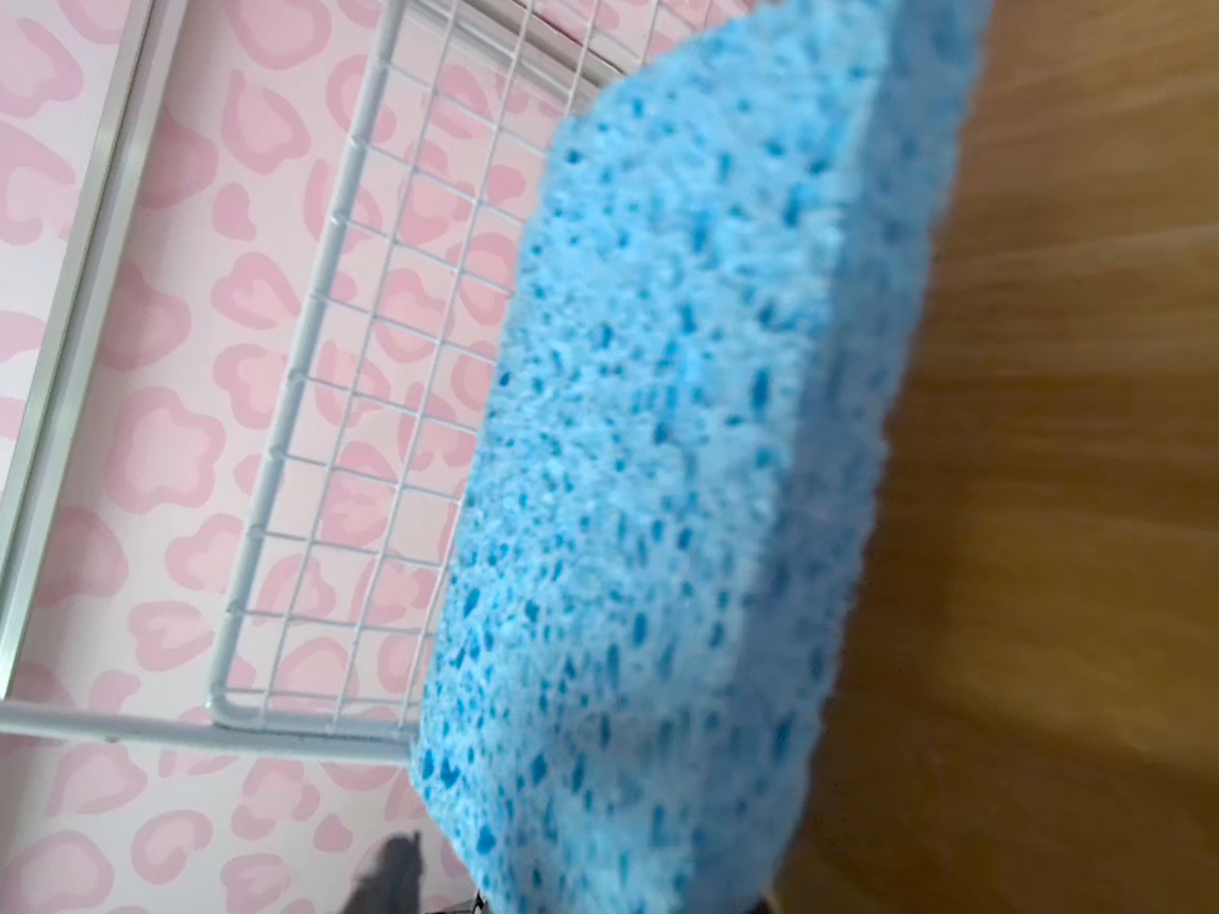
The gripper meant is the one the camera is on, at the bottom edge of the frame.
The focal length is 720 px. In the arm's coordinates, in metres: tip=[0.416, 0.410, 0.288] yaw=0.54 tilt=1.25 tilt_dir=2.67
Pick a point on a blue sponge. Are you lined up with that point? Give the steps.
Blue sponge: pixel (748, 182)
Where the gripper would land if lowered vertically: (550, 874)
Error right in the image ~ 0.052 m
Error up in the image ~ 0.068 m
Image right, in the arm's axes = (cos(yaw), sin(yaw)) = (cos(0.54), sin(0.54)) = (0.858, 0.514)
Image up, in the arm's axes = (-sin(yaw), cos(yaw)) = (-0.514, 0.858)
Move = error right * image right + error up * image up = 0.052 * (0.858, 0.514) + 0.068 * (-0.514, 0.858) = (0.010, 0.085) m
New position = tip + move = (0.416, 0.410) + (0.010, 0.085) = (0.426, 0.495) m
Length of the move = sqrt(0.010**2 + 0.085**2) = 0.086 m
Lined up (within 0.02 m)? 0.086 >= 0.02, so no
